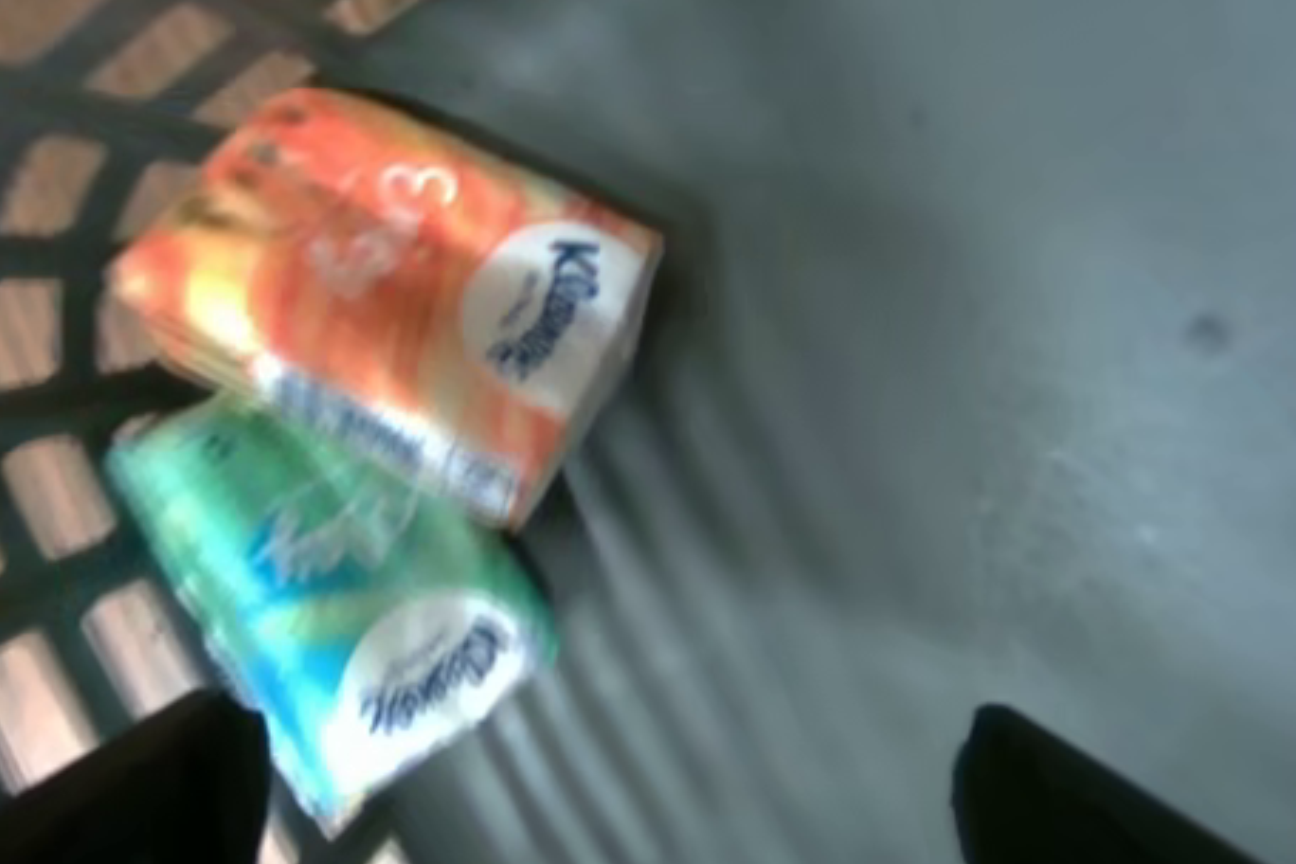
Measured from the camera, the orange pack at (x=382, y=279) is 14.8 cm away.
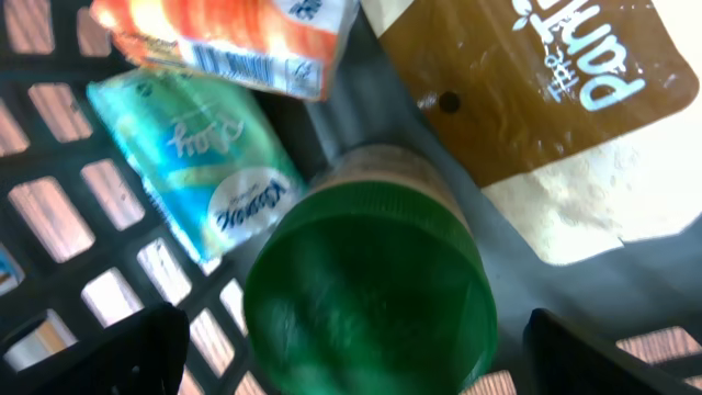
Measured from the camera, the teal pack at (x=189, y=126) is 13.0 cm away.
